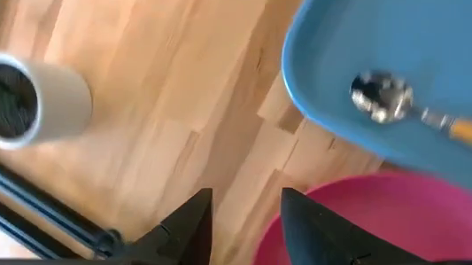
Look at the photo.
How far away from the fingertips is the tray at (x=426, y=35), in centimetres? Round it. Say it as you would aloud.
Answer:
twenty-six centimetres
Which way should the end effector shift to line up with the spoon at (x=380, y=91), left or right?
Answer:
right
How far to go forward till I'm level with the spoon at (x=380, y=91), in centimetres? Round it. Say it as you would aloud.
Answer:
sixteen centimetres
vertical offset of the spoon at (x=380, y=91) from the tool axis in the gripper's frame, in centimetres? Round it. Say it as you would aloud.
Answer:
two centimetres up
